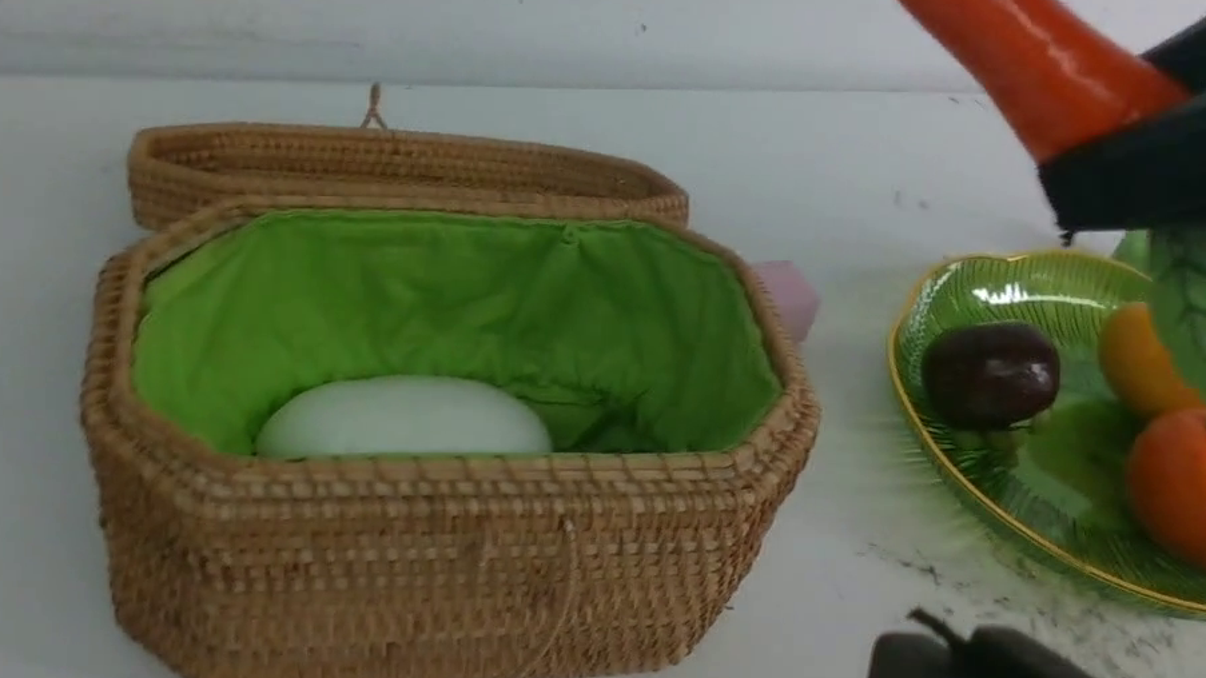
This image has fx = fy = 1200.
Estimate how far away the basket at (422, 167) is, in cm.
63.4
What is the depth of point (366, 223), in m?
0.509
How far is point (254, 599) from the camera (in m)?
0.423
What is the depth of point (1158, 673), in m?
0.559
